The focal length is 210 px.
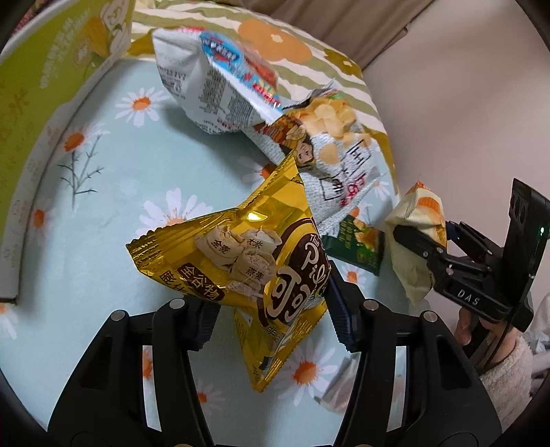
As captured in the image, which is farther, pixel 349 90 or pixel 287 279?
pixel 349 90

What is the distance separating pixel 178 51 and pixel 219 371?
9.04 inches

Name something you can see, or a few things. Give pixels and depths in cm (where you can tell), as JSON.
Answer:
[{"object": "green cardboard box", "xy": [45, 86]}, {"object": "gold snack bag", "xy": [248, 261], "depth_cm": 7.6}, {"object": "dark green packet", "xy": [358, 246], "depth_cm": 21.7}, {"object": "daisy-print cloth", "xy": [113, 179], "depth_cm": 13.1}]

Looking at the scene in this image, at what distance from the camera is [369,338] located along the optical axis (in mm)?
61

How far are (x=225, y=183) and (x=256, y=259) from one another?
112 mm

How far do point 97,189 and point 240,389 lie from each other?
19.4cm

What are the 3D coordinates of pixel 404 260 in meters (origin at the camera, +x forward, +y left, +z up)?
(0.177, -0.128, -0.047)

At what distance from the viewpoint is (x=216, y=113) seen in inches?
5.48

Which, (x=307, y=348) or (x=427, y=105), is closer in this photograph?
(x=307, y=348)

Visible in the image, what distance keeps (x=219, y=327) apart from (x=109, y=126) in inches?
7.77

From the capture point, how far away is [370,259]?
219 mm

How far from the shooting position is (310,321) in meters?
0.115

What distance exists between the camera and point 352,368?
160 millimetres

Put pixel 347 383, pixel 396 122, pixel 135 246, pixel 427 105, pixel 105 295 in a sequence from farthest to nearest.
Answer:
1. pixel 396 122
2. pixel 427 105
3. pixel 347 383
4. pixel 105 295
5. pixel 135 246

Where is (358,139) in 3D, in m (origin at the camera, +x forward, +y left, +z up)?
(0.180, -0.079, 0.068)

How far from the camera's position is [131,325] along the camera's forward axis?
0.207 feet

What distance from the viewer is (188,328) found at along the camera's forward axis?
66 millimetres

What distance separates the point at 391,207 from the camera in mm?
267
